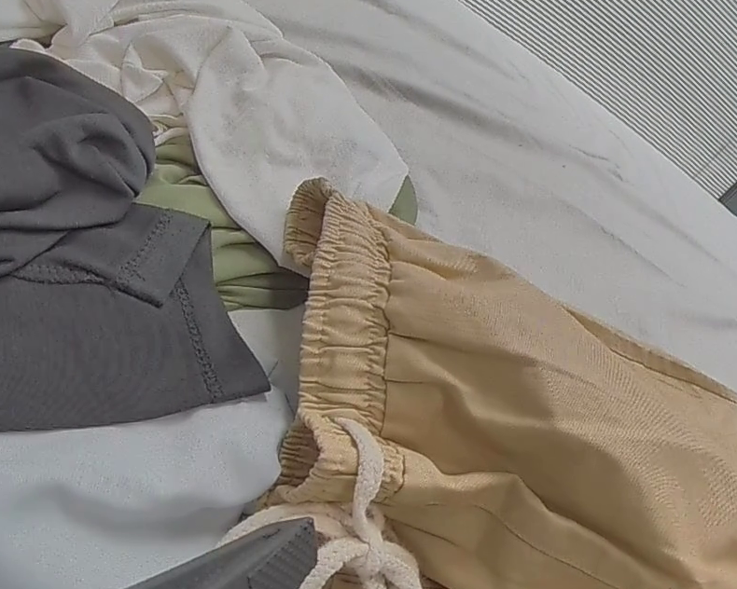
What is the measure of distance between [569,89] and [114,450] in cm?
100.0

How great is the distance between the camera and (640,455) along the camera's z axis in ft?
0.511

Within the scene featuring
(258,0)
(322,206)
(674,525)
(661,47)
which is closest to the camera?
(674,525)

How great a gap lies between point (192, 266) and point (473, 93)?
0.440 m

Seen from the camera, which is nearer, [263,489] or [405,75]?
[263,489]

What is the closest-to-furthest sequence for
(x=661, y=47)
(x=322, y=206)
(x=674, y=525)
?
(x=674, y=525)
(x=322, y=206)
(x=661, y=47)

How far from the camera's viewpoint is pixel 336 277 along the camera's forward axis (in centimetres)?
18.5

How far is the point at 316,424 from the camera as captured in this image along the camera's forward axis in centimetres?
16.1

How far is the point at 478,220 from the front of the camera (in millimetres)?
363

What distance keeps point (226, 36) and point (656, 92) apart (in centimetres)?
116.5

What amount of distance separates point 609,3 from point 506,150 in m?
0.816

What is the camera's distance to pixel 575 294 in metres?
0.357

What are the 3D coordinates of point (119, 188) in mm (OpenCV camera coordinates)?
(-104, -42, 197)

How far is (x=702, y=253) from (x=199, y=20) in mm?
687

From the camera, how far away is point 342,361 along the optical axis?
0.173m

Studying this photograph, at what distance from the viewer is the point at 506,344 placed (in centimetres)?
16.5

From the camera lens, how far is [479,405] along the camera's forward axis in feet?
0.541

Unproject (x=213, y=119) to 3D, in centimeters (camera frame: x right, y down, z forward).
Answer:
(-8.4, -8.9, 25.0)

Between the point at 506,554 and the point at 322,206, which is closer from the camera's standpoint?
the point at 506,554

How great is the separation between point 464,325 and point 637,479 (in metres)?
0.089

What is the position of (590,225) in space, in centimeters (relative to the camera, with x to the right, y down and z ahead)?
(22.1, -7.2, 44.8)

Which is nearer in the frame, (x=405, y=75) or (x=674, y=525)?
(x=674, y=525)

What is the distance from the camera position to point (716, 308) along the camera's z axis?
1.586 feet
